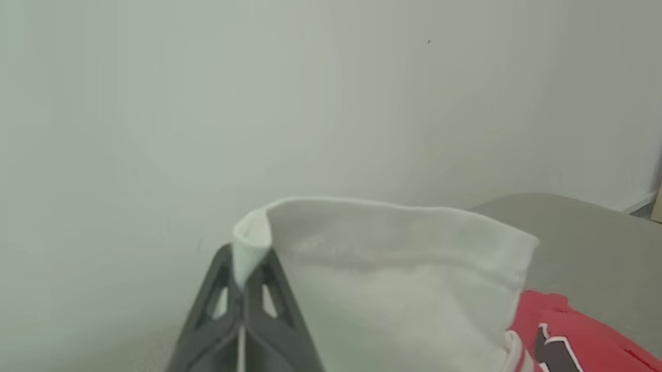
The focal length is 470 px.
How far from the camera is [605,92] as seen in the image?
3.456ft

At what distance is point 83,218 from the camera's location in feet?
1.571

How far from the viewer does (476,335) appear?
16.5 cm

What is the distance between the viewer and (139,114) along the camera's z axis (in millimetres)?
495

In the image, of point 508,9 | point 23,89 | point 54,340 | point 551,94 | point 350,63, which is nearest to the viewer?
point 23,89

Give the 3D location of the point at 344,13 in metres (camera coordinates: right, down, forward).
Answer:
(0.014, -0.215, 0.629)

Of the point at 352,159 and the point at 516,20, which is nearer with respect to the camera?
the point at 352,159

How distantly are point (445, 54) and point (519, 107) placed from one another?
218mm

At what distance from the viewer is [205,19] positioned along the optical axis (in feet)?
1.700

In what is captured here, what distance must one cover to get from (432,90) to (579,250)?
30.5 centimetres

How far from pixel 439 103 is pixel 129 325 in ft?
1.835

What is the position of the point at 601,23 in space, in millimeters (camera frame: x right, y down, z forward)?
(481, -289, 974)

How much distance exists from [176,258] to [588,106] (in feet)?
2.828

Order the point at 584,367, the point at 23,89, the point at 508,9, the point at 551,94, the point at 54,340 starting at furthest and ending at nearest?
1. the point at 551,94
2. the point at 508,9
3. the point at 54,340
4. the point at 23,89
5. the point at 584,367

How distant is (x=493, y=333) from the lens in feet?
0.557

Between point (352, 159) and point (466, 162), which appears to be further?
point (466, 162)

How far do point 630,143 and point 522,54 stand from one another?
49.2 centimetres

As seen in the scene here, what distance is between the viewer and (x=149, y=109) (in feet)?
1.642

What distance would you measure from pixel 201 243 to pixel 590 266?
0.447 meters

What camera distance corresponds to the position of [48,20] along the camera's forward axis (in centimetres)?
42.1

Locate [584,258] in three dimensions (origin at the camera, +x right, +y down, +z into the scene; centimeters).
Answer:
(28.4, 8.5, 58.2)

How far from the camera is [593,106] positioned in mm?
1042

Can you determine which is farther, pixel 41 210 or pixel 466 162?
pixel 466 162
